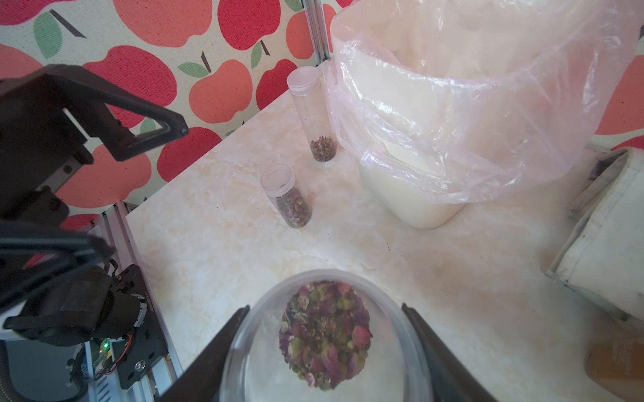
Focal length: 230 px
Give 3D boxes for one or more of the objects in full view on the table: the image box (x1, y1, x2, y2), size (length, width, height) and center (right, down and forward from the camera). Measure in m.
- small clear spice vial: [261, 163, 312, 228]; [0.055, 0.050, 0.116]; [-0.055, 0.002, 0.396] m

